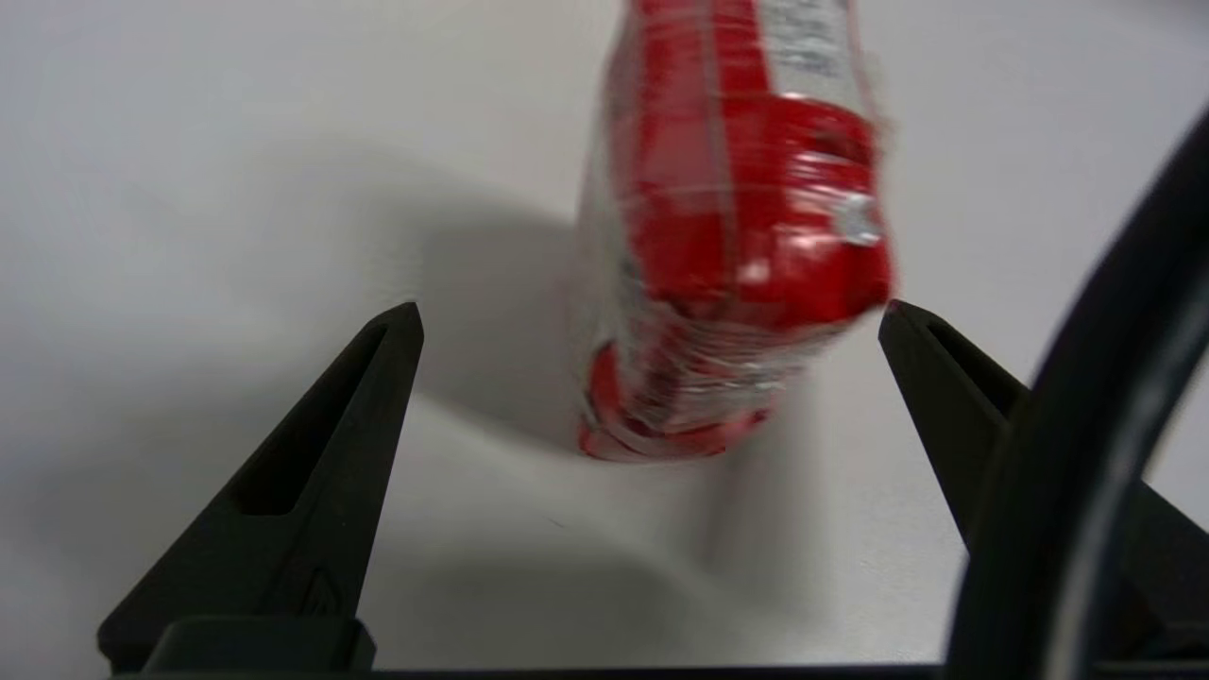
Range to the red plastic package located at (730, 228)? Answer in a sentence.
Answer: The depth is 6.1 centimetres.
